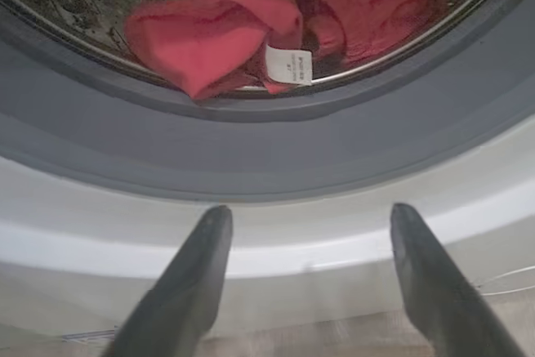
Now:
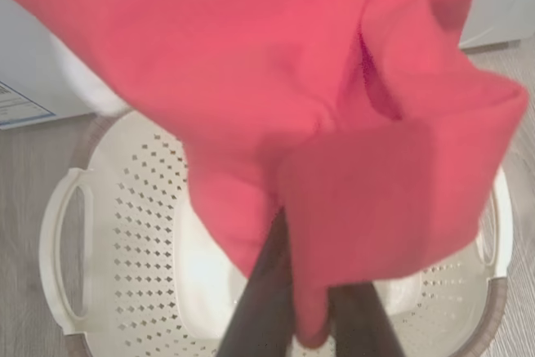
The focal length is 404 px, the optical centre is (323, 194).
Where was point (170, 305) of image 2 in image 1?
out of view
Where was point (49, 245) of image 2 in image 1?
out of view
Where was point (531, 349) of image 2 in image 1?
out of view
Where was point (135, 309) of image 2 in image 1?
out of view
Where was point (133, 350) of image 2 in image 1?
out of view
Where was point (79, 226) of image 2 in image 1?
out of view
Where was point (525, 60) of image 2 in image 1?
out of view
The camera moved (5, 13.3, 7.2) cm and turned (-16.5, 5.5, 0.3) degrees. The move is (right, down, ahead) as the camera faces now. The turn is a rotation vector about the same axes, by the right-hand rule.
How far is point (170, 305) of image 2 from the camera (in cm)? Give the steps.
Match in image 1: out of view, so can't triangulate
Depth by eye ≈ 42.0 cm
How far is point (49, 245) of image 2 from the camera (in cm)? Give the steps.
Match in image 1: out of view, so can't triangulate
Depth by eye ≈ 28.5 cm
